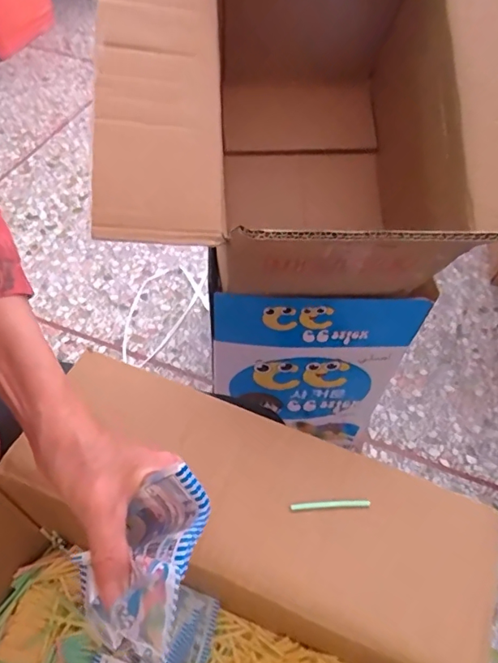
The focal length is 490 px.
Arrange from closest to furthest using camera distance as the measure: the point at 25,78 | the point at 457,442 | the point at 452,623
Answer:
the point at 452,623, the point at 457,442, the point at 25,78

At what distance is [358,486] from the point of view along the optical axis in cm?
38.8

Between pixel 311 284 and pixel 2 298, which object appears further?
pixel 311 284

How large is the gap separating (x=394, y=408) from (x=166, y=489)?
94.3cm

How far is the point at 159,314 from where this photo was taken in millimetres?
1272

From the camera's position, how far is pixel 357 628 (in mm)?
338

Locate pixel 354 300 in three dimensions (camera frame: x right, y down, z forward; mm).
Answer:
(143, -42, 667)

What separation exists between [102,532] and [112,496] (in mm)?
20

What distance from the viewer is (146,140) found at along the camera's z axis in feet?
1.603

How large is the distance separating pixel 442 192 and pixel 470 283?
0.921 metres

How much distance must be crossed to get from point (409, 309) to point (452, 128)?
0.794ft

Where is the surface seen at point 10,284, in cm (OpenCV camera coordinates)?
(-17.0, -3.3, 35.0)

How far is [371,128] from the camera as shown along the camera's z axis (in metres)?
0.801

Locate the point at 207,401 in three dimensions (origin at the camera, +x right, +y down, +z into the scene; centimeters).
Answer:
(-3.7, 6.2, 43.3)

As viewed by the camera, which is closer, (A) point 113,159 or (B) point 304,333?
(A) point 113,159

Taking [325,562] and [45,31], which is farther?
[45,31]

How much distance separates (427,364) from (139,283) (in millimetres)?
783

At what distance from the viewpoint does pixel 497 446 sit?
109.1 cm

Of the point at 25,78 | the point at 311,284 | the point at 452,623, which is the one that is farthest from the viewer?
the point at 25,78

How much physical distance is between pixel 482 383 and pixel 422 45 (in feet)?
2.744

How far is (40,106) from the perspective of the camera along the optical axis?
183.6 cm

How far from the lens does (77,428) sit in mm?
309

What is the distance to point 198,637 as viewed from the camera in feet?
1.518
